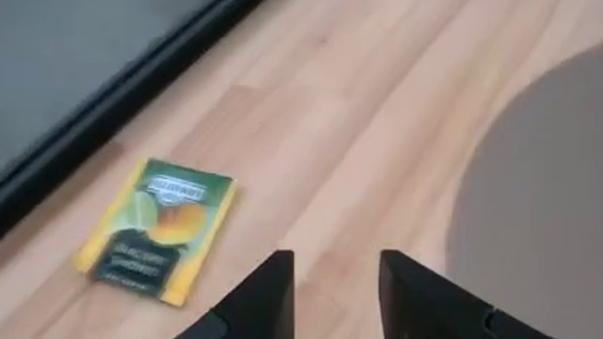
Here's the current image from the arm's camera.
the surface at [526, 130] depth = 269 mm
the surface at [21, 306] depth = 234 mm
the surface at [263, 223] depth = 251 mm
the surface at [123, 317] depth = 226 mm
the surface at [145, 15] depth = 1827 mm
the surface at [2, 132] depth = 1535 mm
